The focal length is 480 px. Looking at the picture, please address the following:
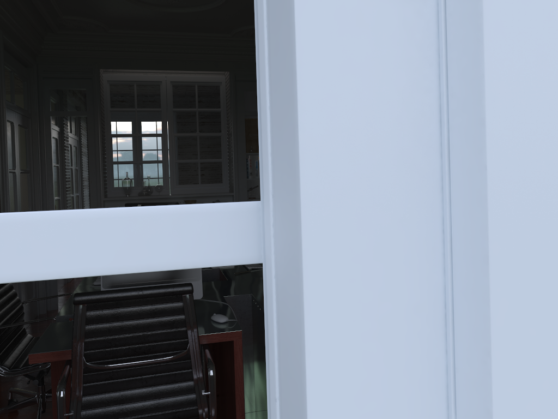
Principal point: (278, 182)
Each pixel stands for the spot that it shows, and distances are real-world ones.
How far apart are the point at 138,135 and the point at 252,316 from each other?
145 inches

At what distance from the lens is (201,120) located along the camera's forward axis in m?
6.06

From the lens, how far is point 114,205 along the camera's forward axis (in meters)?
5.65

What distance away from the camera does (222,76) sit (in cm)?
609

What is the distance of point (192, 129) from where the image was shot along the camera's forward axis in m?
6.03

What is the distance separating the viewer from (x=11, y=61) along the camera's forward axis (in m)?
4.45

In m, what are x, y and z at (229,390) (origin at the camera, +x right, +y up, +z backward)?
(-0.24, -1.01, -2.35)

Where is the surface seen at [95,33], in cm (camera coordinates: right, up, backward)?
(-197, 160, -518)

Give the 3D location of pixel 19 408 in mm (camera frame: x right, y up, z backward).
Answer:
(-1488, -1293, -2765)

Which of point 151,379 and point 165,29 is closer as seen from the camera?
point 151,379

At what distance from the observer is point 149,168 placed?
5.91 m

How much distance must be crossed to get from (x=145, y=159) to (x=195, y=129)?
710 millimetres

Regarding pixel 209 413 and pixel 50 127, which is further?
pixel 50 127

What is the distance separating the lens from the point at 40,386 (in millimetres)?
2830

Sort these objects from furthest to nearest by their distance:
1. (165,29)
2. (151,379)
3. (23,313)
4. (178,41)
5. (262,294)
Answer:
(178,41), (165,29), (23,313), (262,294), (151,379)

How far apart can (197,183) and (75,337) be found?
4372 millimetres

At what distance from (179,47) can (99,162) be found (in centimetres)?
159

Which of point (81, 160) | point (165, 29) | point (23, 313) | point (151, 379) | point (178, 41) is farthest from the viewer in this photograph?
point (81, 160)

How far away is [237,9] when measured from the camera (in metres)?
4.60

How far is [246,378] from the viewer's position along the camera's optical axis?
279cm

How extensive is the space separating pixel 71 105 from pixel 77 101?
76mm

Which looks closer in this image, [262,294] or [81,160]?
[262,294]

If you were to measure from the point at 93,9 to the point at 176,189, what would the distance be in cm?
231
